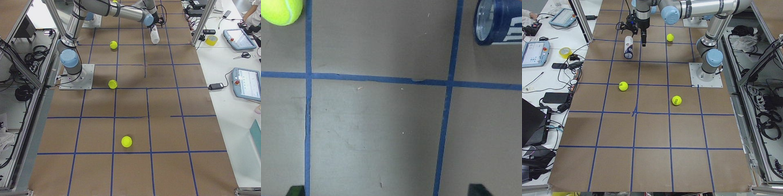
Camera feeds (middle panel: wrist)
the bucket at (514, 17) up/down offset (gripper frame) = up 5.5 inches
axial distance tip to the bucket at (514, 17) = 9.3 inches
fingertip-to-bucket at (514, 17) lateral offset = right 7.1 inches
